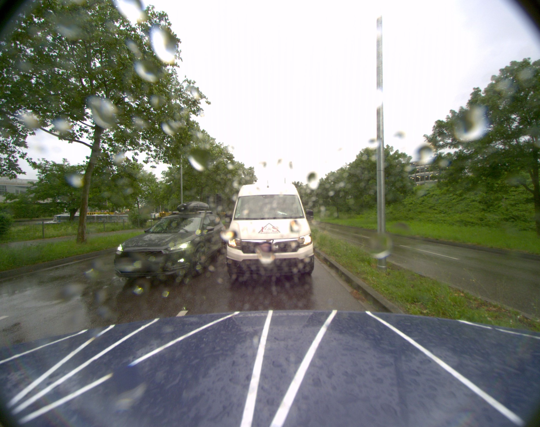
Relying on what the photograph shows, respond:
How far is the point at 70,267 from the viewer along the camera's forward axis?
6.77 m

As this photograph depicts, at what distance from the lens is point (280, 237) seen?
4.02 meters

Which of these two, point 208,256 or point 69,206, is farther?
point 69,206

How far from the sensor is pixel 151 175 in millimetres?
42835

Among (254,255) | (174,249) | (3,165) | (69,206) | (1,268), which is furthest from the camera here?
(69,206)

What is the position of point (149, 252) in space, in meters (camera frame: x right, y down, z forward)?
(-2.65, 0.80, 4.11)

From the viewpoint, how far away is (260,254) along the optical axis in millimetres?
3767

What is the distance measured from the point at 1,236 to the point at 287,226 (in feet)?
66.7

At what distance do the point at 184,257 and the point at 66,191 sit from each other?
2828cm

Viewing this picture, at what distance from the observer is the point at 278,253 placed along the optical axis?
3.81 metres

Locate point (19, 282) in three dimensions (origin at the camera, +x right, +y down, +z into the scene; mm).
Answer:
(-7565, 2018, 5705)

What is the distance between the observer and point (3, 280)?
528 cm

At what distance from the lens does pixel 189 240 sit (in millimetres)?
4776

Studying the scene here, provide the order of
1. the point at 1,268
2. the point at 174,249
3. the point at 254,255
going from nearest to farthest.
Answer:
1. the point at 254,255
2. the point at 174,249
3. the point at 1,268

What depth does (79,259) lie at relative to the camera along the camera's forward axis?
24.2 feet

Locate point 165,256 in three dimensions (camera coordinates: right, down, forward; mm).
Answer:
(-2287, 884, 4106)

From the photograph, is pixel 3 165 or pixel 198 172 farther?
pixel 198 172

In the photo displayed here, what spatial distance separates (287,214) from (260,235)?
1.94 metres

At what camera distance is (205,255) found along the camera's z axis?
219 inches

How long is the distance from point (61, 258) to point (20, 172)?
19.1 ft

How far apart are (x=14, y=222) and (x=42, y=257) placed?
11.8 meters

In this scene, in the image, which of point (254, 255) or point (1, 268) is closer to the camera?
point (254, 255)

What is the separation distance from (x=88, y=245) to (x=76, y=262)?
9.99 ft
